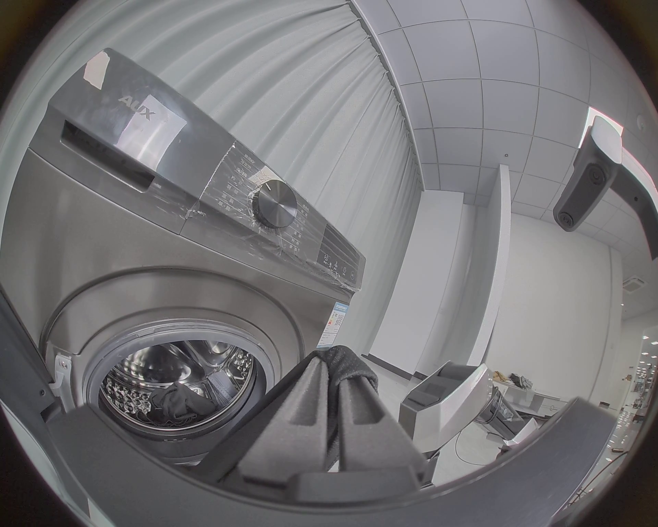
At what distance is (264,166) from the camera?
0.652 ft

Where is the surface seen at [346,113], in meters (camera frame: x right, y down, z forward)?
(0.121, -1.022, 0.996)

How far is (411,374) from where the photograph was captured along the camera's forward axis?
6.628 feet

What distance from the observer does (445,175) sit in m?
2.252

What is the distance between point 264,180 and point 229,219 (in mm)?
66

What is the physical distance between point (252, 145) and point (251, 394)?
33.66 inches

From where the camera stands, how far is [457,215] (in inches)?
93.06

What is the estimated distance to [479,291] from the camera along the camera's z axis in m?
2.011

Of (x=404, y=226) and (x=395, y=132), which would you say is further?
(x=404, y=226)

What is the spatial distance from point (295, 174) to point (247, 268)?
78.0 cm

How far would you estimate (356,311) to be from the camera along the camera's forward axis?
1729mm

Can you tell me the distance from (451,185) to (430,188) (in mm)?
398

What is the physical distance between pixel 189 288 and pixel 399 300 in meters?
2.592

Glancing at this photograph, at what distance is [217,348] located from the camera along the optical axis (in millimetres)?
495

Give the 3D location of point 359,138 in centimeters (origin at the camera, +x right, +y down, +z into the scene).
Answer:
(23.0, -93.1, 115.7)

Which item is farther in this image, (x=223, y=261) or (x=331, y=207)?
(x=331, y=207)

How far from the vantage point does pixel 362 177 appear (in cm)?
128.8

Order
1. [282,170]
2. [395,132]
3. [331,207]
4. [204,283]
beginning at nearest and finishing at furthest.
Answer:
[204,283] → [282,170] → [331,207] → [395,132]

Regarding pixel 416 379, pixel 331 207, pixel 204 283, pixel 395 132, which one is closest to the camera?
pixel 204 283

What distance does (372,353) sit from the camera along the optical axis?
236.3 cm

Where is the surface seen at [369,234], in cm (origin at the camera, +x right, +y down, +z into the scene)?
(37.0, -25.8, 157.4)

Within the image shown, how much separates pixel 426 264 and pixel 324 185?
6.765 feet

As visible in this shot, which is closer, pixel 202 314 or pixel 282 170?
pixel 202 314
